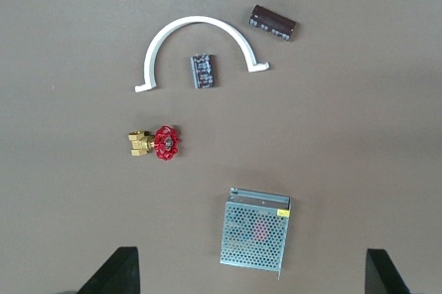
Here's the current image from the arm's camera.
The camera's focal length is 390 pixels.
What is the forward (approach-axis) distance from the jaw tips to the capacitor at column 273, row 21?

~38.6 centimetres

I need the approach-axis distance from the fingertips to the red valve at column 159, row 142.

~40.9 centimetres

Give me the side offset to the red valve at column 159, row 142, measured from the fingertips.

Left: 16.4 centimetres

